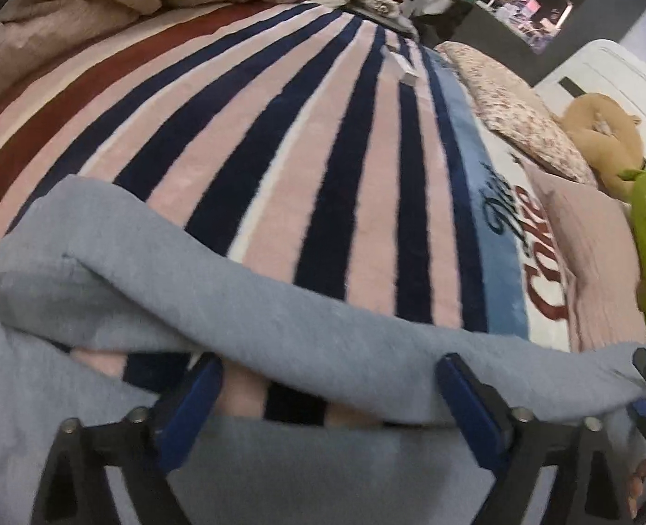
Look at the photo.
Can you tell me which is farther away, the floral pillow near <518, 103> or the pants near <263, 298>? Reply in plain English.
Of the floral pillow near <518, 103> and the pants near <263, 298>, the one sitting further away is the floral pillow.
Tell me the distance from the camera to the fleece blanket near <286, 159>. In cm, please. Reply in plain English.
The distance between the camera and the fleece blanket near <286, 159> comes out to 21 cm.
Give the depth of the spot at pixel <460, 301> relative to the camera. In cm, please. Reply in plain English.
Seen from the camera, the spot at pixel <460, 301> lies at a depth of 20 cm.
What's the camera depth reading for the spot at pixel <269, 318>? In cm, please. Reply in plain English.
Looking through the camera, the spot at pixel <269, 318> is about 11 cm away.
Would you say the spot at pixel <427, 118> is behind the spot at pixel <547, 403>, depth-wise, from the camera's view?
Yes.
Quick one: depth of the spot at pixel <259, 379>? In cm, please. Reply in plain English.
The spot at pixel <259, 379> is at a depth of 13 cm.
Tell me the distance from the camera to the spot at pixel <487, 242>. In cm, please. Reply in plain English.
The depth of the spot at pixel <487, 242> is 25 cm.
